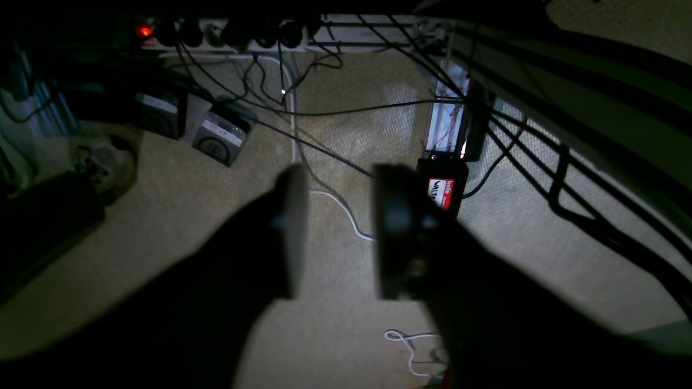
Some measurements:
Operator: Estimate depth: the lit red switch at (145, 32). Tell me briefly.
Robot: Seen from the camera, the lit red switch at (145, 32) lies at a depth of 19.5in.
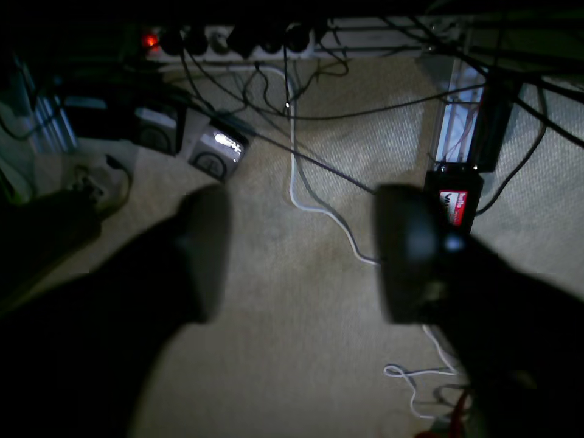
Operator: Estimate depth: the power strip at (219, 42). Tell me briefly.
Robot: Seen from the camera, the power strip at (219, 42) lies at a depth of 19.8in.
